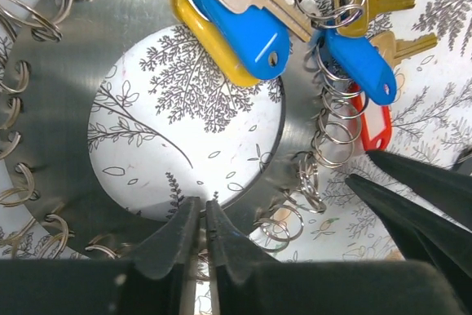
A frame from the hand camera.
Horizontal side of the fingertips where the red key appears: right
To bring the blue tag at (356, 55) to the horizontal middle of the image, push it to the left.
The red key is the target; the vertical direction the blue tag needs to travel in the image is down.
